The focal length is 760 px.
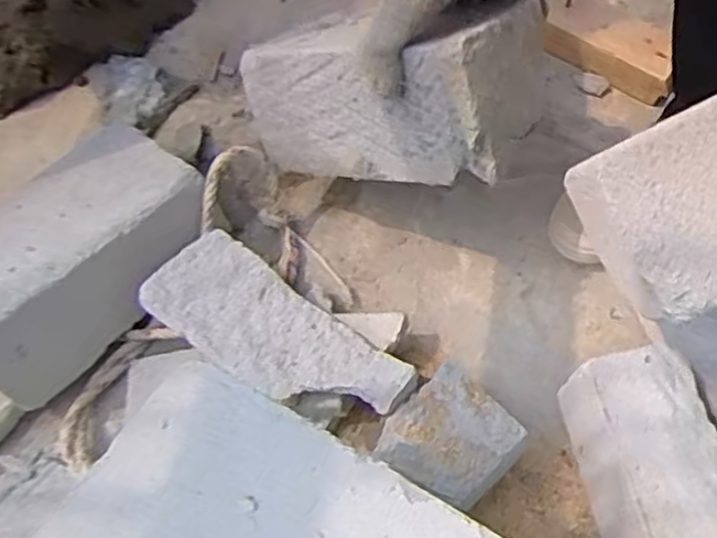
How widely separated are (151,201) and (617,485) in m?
0.385

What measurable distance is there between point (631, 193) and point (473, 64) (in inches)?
5.91

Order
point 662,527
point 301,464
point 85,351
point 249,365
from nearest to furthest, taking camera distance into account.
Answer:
point 301,464 < point 662,527 < point 249,365 < point 85,351

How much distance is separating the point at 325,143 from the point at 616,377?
275 millimetres

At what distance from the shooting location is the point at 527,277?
0.628 m

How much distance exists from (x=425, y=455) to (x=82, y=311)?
271 mm

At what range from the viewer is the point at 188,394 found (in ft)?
1.240

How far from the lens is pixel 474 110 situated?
47.7cm

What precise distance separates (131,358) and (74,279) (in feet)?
0.300

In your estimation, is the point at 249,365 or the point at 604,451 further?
the point at 249,365

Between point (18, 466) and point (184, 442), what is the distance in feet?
0.986

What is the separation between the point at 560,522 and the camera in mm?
529

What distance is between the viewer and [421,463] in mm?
511

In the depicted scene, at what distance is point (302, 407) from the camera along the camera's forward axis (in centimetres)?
55.0

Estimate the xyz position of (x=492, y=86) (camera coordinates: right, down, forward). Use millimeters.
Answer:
(88, -118, 484)

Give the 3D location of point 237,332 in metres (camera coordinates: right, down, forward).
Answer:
(-0.082, 0.044, 0.563)

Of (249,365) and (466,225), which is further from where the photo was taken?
(466,225)

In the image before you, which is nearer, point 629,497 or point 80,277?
point 629,497

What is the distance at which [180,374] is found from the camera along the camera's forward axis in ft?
1.260

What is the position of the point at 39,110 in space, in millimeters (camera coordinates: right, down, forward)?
(-294, -150, 778)

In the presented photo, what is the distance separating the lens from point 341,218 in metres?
0.679

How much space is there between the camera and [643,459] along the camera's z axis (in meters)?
0.467

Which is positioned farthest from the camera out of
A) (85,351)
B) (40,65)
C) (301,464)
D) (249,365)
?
(40,65)
